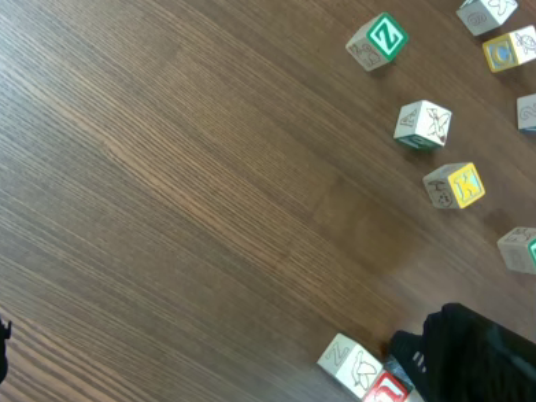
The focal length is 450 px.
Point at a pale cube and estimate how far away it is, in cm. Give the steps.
Location: (422, 120)
Opposite edges: (416, 148), (430, 103)
Size in the image = sqrt((430 - 416)^2 + (148 - 103)^2) = 47 px
True size ≈ 3.9 cm
Depth = focal length * true size / size in the image = 450 * 3.9 / 47 = 37.3 cm
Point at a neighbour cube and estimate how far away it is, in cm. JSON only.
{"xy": [490, 6], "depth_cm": 38.5}
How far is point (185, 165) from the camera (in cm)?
33.3
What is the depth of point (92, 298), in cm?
31.0
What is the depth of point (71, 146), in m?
0.31
